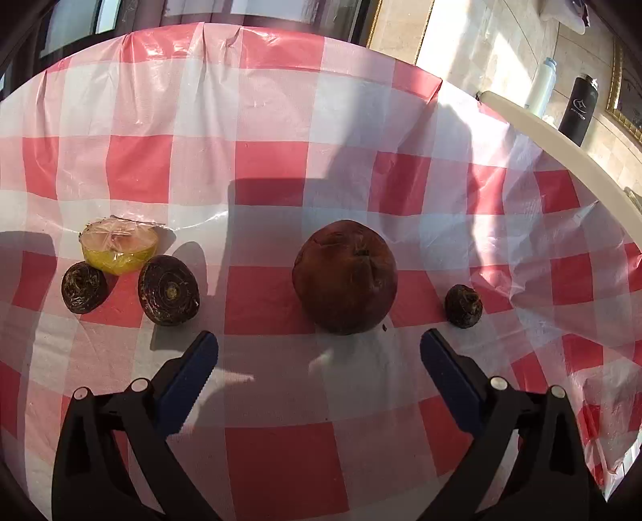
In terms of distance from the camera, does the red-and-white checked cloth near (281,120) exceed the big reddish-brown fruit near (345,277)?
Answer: Yep
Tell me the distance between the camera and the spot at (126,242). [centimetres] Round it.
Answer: 13
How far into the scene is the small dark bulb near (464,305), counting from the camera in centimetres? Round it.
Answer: 17
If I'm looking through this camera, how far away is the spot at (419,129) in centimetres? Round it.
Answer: 17
